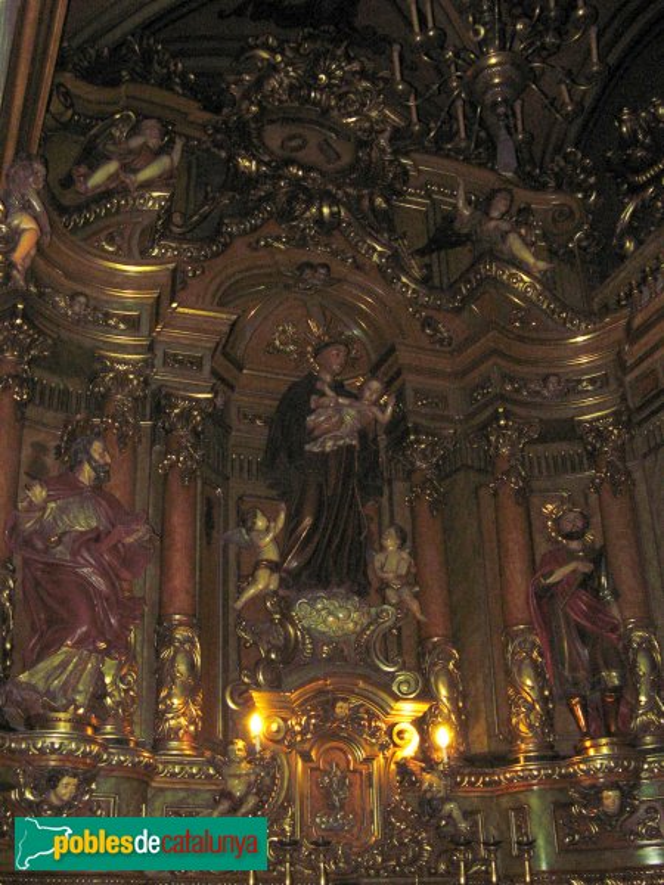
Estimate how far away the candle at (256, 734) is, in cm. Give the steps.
Endpoints: (254, 712), (257, 752)
Real size ≈ 32.7 cm
Size in the image = √((257 − 254)² + (752 − 712)²) = 40 px
Focal length ≈ 1130 px
Depth = focal length × real size / size in the image = 1130 × 32.7 / 40 = 923.8 cm
